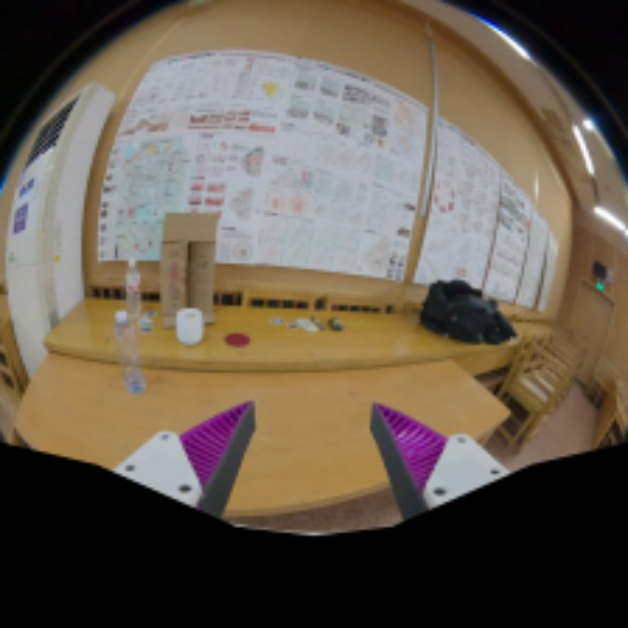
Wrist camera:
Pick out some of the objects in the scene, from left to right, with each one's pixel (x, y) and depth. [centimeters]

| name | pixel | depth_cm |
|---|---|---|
| clear plastic bottle | [121, 329] | 44.8 |
| clear plastic bottle | [133, 276] | 73.8 |
| white cylindrical container | [189, 321] | 69.0 |
| brown cardboard box | [189, 242] | 82.8 |
| dark red round coaster | [236, 340] | 81.7 |
| wooden chair | [270, 295] | 116.9 |
| white paper poster | [304, 164] | 96.9 |
| black bag | [461, 312] | 110.0 |
| white paper poster | [466, 178] | 122.2 |
| white paper poster | [508, 253] | 162.2 |

